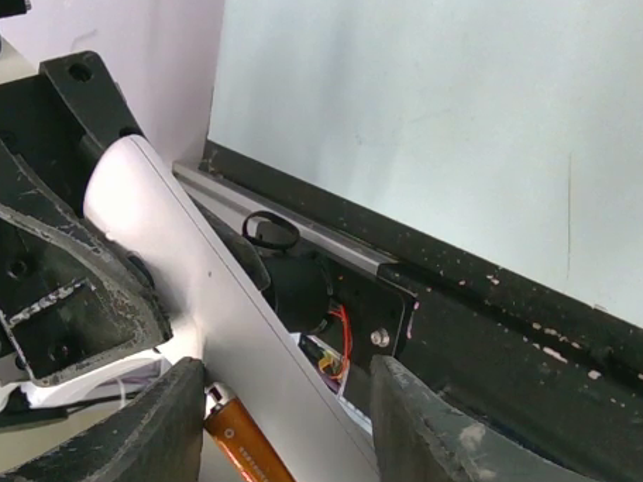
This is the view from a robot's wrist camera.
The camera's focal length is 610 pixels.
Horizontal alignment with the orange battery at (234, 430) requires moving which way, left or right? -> left
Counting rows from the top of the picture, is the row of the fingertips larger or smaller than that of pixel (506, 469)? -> smaller
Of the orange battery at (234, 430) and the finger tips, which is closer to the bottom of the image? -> the orange battery at (234, 430)
